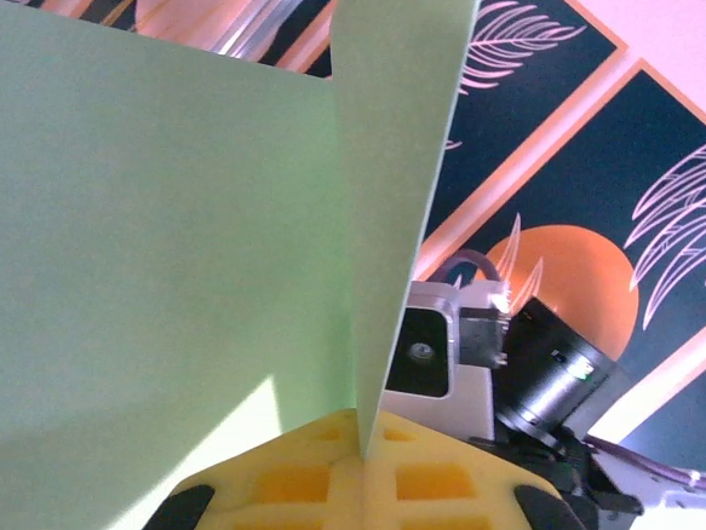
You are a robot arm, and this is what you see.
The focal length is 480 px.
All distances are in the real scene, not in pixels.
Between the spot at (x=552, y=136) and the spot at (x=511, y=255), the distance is 6.2in.
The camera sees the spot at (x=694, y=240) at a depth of 22.1in.
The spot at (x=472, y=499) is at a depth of 2.5in.
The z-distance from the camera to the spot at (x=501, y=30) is 23.6in.
